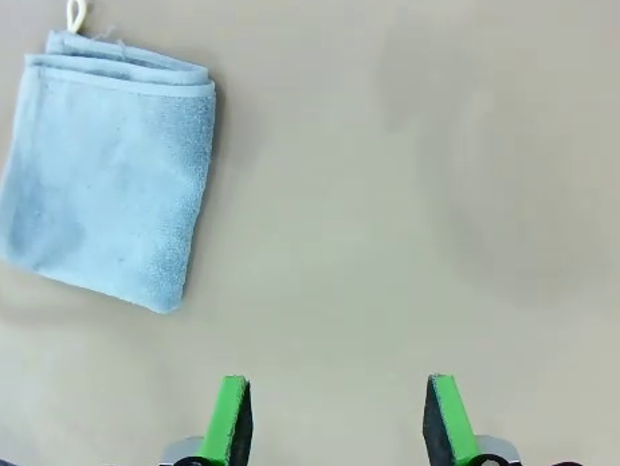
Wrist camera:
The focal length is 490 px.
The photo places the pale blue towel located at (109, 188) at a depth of 34.7 cm.
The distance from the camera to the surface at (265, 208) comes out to 32.4 cm.
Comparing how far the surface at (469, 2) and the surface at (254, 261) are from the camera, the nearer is the surface at (469, 2).
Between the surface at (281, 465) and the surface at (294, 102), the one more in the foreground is the surface at (294, 102).
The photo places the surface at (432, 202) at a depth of 29.6 cm.
